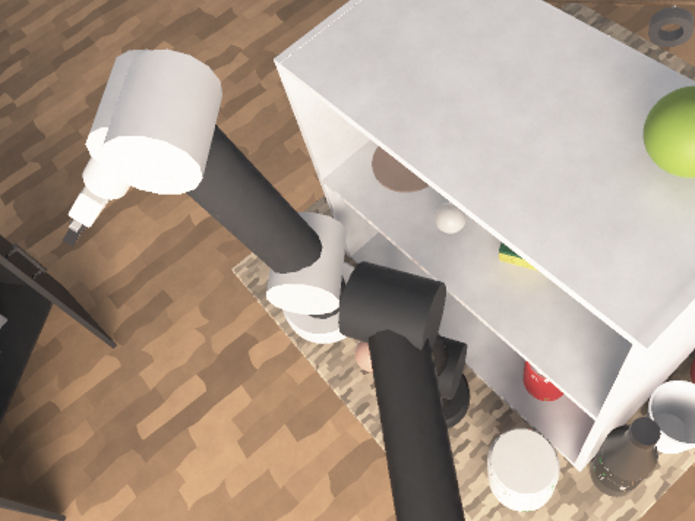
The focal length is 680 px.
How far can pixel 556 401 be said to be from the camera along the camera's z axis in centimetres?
99.6

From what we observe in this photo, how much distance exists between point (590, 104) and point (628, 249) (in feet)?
0.525

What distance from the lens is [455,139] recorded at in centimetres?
66.7

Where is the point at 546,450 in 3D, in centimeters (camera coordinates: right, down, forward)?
(24.9, 23.7, 87.5)

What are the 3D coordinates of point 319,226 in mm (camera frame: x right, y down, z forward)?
(-41, -50, 988)

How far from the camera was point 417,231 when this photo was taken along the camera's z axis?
895 millimetres

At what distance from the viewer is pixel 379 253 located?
1.158 m

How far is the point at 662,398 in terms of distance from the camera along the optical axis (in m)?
0.928

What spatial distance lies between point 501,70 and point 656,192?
0.656 ft

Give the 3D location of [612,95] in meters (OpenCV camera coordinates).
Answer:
(0.256, -0.160, 0.658)

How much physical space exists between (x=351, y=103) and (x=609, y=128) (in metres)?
0.255

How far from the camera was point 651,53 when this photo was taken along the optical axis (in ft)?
4.147

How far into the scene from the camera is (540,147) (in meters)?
0.646

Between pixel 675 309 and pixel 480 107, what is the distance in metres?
0.264

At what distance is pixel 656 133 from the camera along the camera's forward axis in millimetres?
570

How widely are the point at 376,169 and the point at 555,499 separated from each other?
510 millimetres

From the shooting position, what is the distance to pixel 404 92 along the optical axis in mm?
706

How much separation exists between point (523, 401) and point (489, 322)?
0.786ft
